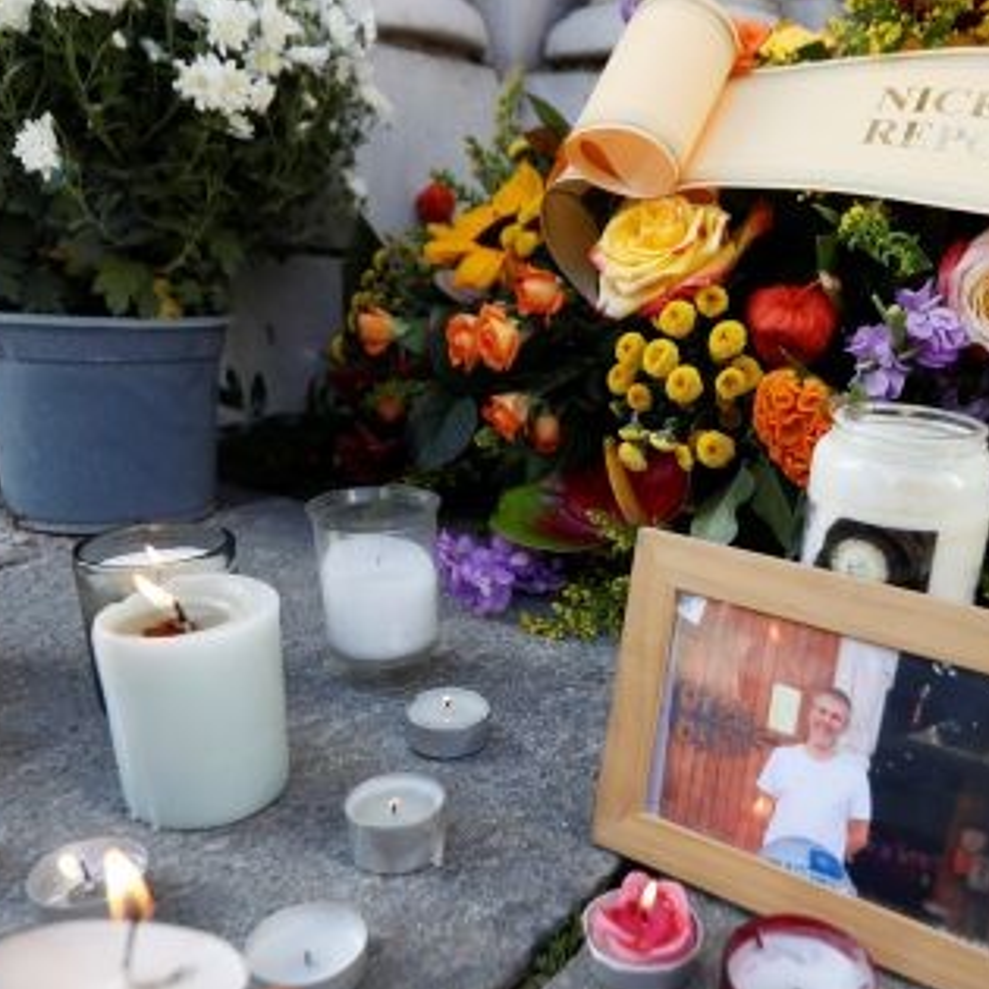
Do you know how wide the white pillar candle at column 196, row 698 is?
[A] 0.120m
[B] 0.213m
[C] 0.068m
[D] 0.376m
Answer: [C]
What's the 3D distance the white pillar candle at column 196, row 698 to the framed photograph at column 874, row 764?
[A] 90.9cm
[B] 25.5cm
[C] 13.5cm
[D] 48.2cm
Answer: [B]
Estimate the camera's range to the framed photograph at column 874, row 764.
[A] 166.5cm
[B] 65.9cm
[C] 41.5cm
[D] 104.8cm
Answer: [C]
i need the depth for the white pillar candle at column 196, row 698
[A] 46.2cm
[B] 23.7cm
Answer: [A]
